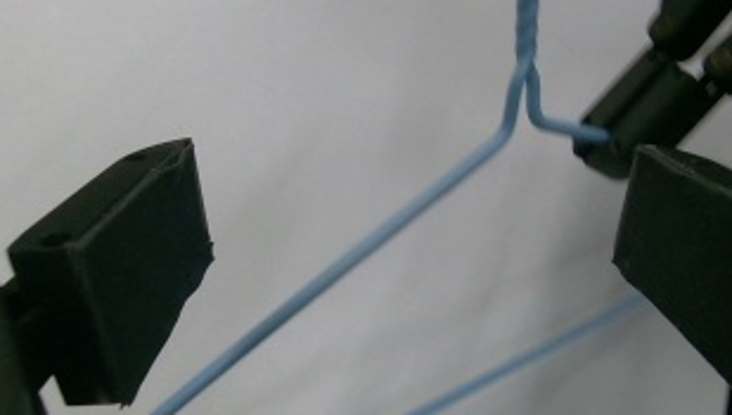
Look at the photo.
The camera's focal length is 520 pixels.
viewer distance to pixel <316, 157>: 295 mm.
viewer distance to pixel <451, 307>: 263 mm.
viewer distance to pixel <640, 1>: 407 mm.
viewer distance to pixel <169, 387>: 229 mm.
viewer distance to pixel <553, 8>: 388 mm.
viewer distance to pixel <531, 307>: 268 mm.
